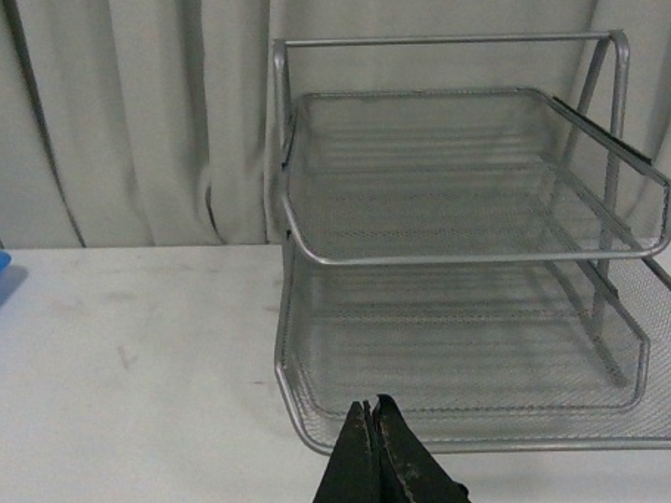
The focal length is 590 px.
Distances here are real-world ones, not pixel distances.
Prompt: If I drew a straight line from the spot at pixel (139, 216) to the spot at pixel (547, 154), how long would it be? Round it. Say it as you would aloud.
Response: Forty-eight centimetres.

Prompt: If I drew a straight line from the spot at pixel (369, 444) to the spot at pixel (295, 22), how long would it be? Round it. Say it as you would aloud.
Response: Fifty-eight centimetres.

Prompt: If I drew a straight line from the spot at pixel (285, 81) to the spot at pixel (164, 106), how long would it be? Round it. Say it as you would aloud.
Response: Sixteen centimetres.

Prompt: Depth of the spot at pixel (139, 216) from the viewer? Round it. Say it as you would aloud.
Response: Seventy centimetres.

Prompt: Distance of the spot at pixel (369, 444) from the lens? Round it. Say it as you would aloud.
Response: Nine centimetres.

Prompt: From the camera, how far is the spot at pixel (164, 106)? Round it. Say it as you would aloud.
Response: Sixty-one centimetres.

